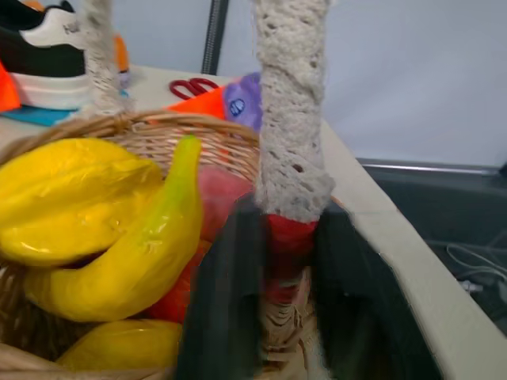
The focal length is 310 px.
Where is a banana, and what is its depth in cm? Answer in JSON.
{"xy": [151, 246], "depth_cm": 12.8}
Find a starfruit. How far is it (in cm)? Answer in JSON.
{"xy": [71, 198], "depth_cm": 14.4}
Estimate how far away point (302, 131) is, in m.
0.070
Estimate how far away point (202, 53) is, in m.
0.770
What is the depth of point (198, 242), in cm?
15.1
